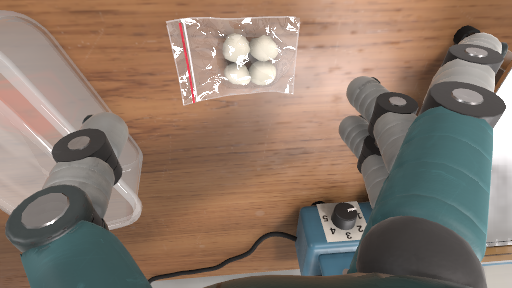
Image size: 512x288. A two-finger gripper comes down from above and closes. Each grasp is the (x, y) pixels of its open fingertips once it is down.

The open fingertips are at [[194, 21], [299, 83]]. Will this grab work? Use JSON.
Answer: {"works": true}

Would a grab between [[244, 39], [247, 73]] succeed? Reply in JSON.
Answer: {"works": false, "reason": "too_narrow"}

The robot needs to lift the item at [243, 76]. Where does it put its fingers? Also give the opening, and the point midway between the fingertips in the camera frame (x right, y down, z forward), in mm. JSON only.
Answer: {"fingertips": [[207, 57], [290, 57]], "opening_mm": 59, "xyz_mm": [-4, -61, 200]}

